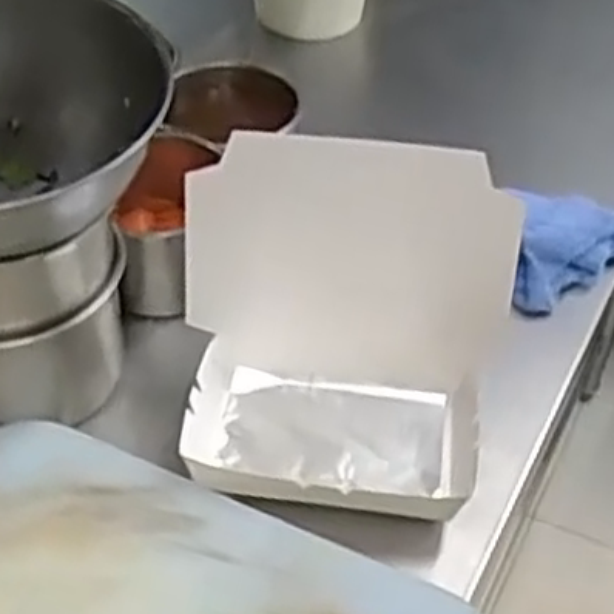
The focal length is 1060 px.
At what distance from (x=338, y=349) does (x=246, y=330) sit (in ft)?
0.212

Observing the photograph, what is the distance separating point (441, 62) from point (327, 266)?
57.1 cm

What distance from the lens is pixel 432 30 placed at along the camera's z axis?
1.169m

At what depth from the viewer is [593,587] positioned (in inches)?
64.72

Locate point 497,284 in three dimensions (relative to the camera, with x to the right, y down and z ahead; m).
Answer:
(0.131, -0.015, 0.722)

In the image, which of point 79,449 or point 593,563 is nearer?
point 79,449

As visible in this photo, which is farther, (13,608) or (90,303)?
(90,303)

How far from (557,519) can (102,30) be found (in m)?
1.242

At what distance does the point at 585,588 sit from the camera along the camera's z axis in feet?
5.392

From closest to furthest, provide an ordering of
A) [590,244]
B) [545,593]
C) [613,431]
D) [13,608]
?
1. [13,608]
2. [590,244]
3. [545,593]
4. [613,431]

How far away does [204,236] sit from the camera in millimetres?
693

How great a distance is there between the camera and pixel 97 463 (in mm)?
659

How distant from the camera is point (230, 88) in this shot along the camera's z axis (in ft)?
2.865

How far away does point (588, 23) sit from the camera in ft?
4.234

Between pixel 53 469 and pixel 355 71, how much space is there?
0.633m

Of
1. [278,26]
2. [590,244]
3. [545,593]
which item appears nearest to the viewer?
[590,244]

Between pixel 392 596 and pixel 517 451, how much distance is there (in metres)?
0.148

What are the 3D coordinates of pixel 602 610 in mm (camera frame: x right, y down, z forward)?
(469, 481, 1655)

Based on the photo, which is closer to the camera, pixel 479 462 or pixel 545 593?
pixel 479 462

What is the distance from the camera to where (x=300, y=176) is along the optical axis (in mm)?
671

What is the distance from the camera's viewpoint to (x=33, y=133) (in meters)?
0.688

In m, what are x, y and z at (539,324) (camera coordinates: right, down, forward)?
(0.174, 0.013, 0.789)

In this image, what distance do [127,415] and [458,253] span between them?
0.263m
